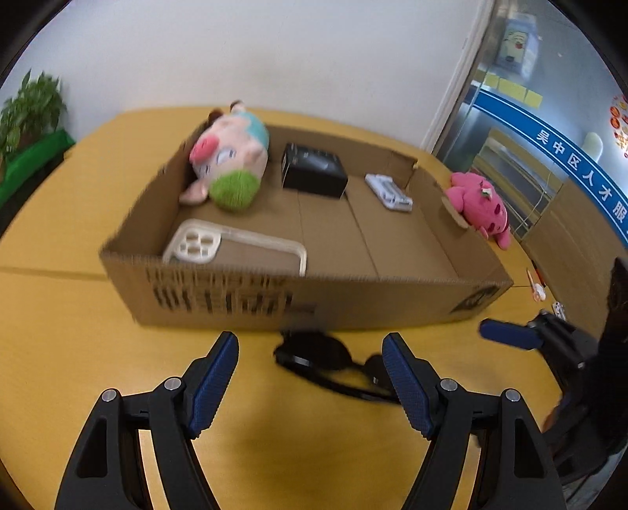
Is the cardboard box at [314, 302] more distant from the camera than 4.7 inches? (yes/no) yes
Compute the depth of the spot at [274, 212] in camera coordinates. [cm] 32 centimetres
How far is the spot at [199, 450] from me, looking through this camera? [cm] 13 centimetres
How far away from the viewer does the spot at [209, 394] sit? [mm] 75 millimetres
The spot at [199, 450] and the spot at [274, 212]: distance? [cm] 29 centimetres
